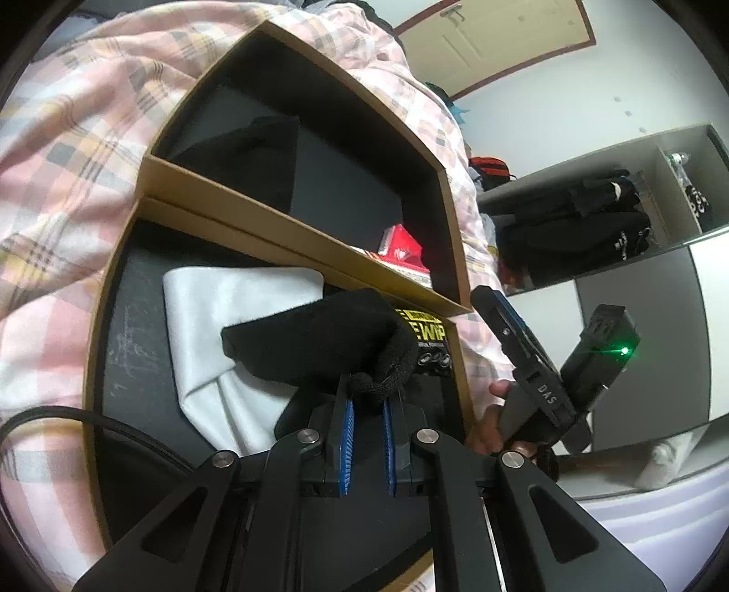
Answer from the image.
Estimate the distance between the camera and the surface at (327, 493). Report lengths in mm. Digits only.
=> 65
Can you tell me which is farther away, the surface at (537, 460) or the surface at (272, 76)?
=> surface at (272, 76)
Depth difference? the surface at (372, 135) vs. the surface at (267, 366). Report lengths in mm. Digits only.
=> 173
